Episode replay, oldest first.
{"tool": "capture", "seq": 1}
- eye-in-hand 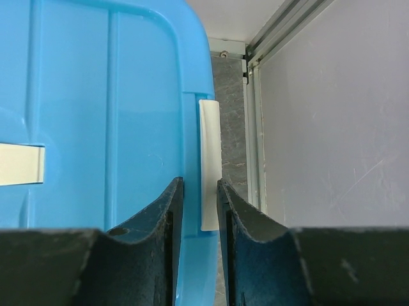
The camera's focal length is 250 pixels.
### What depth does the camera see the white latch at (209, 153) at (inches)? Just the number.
6

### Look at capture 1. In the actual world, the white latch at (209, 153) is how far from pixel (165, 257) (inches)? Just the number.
3

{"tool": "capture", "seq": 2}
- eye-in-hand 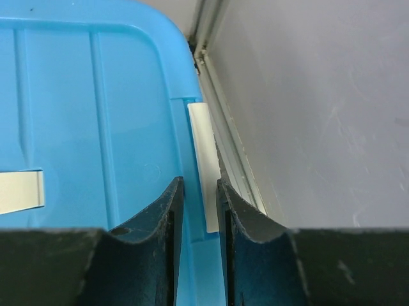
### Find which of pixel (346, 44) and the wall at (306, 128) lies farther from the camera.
wall at (306, 128)

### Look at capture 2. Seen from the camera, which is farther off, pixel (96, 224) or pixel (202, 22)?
pixel (202, 22)

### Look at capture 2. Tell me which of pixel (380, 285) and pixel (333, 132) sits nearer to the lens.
pixel (380, 285)

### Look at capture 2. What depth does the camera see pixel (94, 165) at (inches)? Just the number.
6

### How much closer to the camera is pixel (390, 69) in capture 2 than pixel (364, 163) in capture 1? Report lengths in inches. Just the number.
3

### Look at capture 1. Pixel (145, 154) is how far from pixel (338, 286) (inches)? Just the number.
5

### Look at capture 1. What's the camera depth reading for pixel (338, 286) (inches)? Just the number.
1

